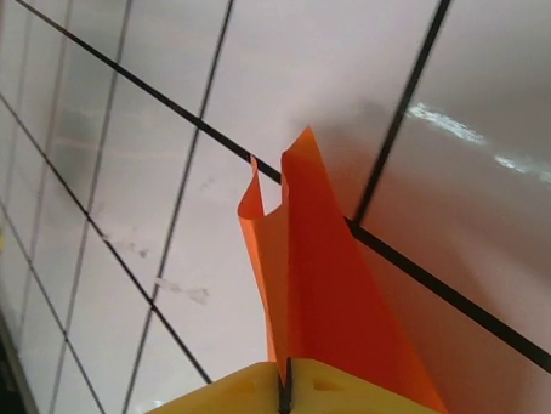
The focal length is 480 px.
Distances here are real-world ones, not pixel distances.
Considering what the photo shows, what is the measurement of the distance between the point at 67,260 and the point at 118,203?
0.097 meters

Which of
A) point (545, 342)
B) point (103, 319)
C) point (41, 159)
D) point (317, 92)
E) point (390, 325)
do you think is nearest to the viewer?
point (545, 342)

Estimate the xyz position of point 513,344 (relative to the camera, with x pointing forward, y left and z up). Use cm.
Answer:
(11.6, -5.8, -3.4)

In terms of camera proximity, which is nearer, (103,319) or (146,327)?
(146,327)

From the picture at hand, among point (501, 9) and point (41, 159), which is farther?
point (41, 159)

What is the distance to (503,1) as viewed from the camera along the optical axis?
118 mm

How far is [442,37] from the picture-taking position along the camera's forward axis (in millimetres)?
130

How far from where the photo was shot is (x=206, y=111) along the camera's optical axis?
8.45 inches

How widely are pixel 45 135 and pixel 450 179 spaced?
35.2 cm

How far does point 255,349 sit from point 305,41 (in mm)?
118

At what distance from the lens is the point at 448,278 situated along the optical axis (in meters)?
0.129

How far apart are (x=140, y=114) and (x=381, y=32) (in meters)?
0.159

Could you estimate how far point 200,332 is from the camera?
0.218 meters

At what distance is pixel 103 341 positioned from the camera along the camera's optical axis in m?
0.300

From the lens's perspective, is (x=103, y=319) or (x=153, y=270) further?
(x=103, y=319)

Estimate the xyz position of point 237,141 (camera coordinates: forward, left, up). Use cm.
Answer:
(19.8, 1.6, 2.7)

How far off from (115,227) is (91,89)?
9.8cm

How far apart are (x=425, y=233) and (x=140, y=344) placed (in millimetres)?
187

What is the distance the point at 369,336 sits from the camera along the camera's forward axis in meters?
0.137

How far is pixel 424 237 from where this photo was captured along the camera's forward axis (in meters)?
0.134

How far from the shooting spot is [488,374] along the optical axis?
0.121 metres

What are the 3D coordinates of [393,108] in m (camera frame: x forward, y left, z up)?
(0.142, -0.035, 0.029)

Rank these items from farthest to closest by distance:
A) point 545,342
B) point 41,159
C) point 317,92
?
point 41,159
point 317,92
point 545,342
